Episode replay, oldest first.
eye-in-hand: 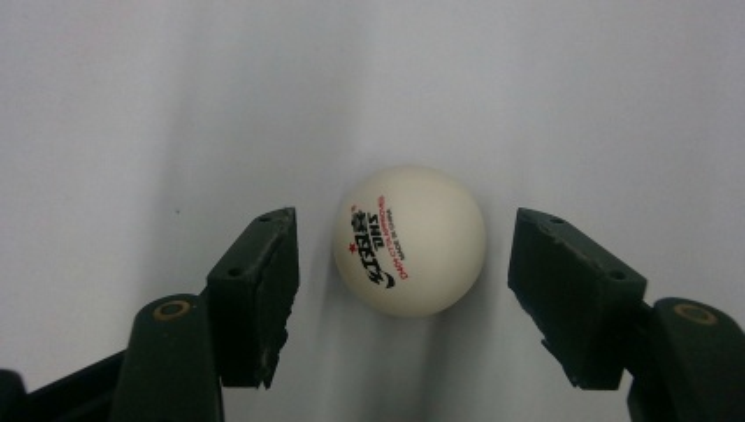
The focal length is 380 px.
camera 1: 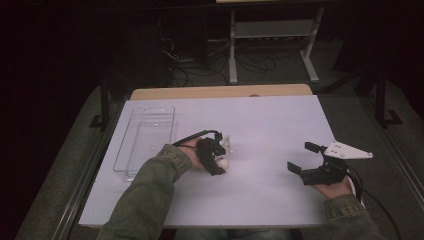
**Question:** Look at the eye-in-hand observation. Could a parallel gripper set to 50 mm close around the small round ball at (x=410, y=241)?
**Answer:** yes

